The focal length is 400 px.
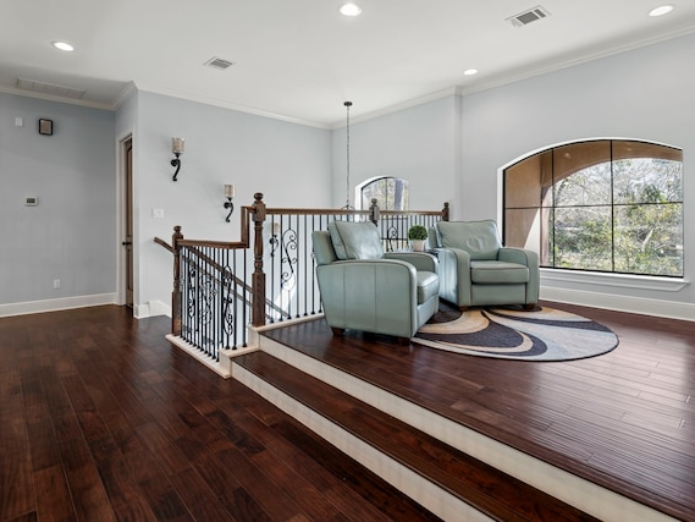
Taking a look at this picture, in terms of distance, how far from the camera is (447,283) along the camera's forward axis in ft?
13.4

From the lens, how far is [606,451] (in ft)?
5.09

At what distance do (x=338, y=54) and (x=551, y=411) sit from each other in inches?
148

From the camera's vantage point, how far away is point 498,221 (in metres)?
5.02

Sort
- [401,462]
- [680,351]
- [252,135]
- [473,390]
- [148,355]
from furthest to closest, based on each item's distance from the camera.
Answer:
[252,135]
[148,355]
[680,351]
[473,390]
[401,462]

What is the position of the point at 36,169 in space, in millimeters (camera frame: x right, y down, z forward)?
(-3973, -1168, 5067)

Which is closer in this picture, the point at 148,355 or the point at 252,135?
the point at 148,355

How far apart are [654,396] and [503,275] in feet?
6.14

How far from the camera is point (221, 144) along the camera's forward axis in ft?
18.3

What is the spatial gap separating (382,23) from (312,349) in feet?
9.32

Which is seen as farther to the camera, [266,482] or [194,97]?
[194,97]

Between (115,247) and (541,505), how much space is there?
587cm

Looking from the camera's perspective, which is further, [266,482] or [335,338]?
[335,338]

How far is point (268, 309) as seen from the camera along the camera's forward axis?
6.15 metres

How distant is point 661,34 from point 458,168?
2.28 meters

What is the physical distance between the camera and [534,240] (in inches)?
206

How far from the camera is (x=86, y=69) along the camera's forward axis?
4368mm

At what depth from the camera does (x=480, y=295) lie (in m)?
3.89

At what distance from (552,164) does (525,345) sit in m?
3.14

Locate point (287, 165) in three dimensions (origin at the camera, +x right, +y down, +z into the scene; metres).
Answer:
(-0.97, -1.54, 6.43)

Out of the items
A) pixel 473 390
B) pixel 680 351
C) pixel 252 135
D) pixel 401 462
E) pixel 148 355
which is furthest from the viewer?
pixel 252 135

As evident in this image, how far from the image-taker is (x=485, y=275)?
3.83 m

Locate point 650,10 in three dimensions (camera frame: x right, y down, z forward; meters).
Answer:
(2.49, -2.06, 3.31)
